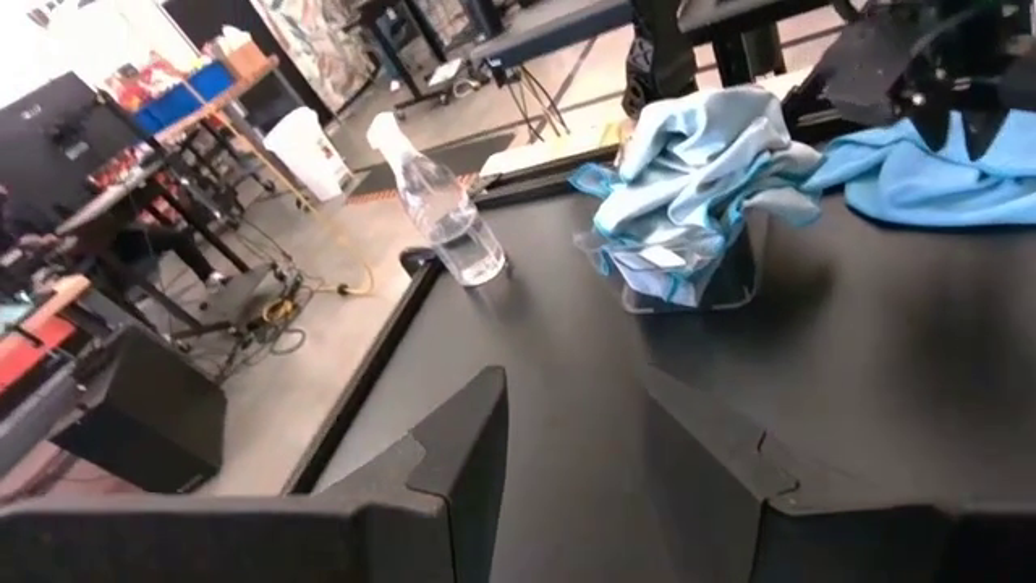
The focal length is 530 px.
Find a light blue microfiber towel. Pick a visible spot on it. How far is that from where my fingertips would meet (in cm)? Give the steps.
Where the fingertips would meet: pixel (571, 389), depth ≈ 11.0 cm
Light blue microfiber towel: pixel (714, 164), depth ≈ 45.4 cm
Ahead = object depth − fingertip depth = 45.4 − 11.0 = 34.4 cm
Right of the fingertips ≈ 15.7 cm
Down from the fingertips ≈ -13.4 cm
Straight-line distance = √(ahead² + right² + down²) = √(34.4² + 15.7² + (-13.4)²) = 40.1 cm
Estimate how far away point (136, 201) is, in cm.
289.6
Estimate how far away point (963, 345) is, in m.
0.388
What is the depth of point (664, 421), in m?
0.086
